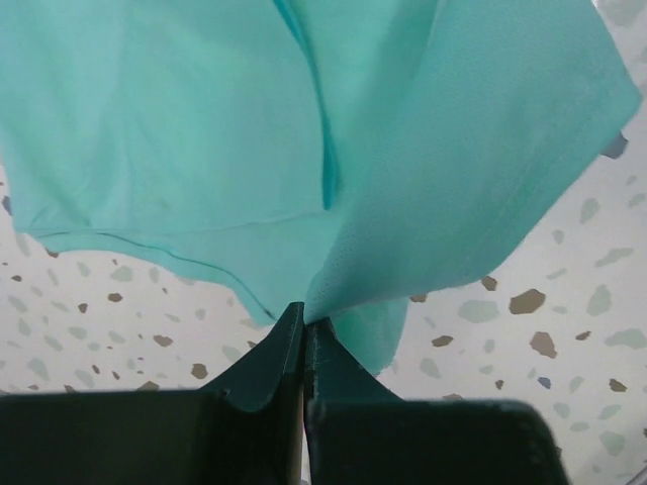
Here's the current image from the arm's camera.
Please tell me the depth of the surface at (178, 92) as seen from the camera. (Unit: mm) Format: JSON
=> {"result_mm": 219}
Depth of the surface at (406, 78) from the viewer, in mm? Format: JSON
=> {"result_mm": 190}
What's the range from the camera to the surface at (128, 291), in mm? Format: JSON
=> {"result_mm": 300}
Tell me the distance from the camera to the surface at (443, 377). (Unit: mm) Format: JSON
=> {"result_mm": 272}
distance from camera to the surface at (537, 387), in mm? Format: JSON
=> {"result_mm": 260}
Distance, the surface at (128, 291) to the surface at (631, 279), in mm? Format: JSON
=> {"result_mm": 330}
